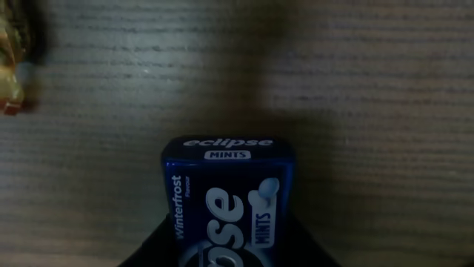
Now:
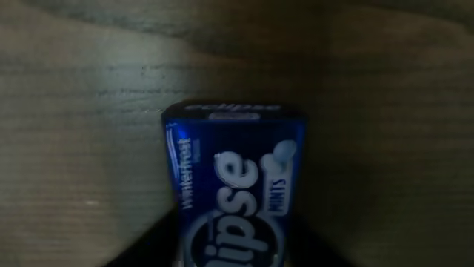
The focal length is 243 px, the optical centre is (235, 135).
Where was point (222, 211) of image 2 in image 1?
moved
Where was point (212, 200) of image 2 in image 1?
moved
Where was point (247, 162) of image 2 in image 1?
moved
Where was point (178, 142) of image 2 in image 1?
moved
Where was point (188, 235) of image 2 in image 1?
on the gripper
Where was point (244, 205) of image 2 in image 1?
moved
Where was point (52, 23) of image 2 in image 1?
out of view
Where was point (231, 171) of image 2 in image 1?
moved
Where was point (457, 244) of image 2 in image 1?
out of view
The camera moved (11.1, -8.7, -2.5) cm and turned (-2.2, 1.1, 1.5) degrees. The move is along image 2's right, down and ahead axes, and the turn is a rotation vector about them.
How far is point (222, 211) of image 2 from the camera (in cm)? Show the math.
Same point in image 1: it moved, so can't triangulate
Depth by eye ≈ 7.1 cm
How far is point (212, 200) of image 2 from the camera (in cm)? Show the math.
Same point in image 1: it moved, so can't triangulate
Depth by eye ≈ 7.0 cm
